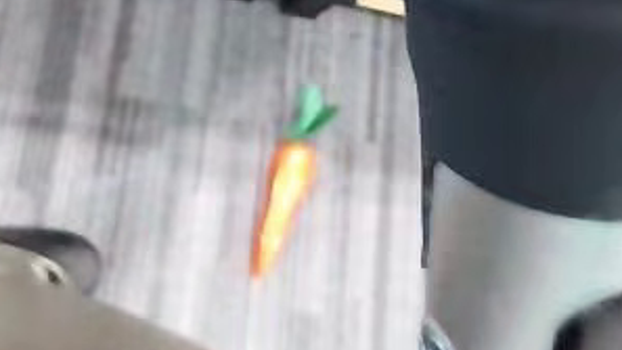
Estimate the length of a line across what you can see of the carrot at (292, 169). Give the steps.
Real size ~ 21.1 cm
Opposite edges: (259, 277), (317, 91)
Apparent size = sqrt((317 - 259)**2 + (277 - 91)**2) = 195 px
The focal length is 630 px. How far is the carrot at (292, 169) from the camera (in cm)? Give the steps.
Distance from the camera = focal length * real size / apparent size = 630 * 21.1 / 195 = 68.2 cm
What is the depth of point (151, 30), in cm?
67.5
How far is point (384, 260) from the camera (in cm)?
69.0
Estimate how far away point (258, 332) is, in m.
0.637
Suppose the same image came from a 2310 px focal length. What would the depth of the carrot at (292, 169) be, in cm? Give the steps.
Distance from the camera = focal length * real size / apparent size = 2310 * 21.1 / 195 = 250.0 cm
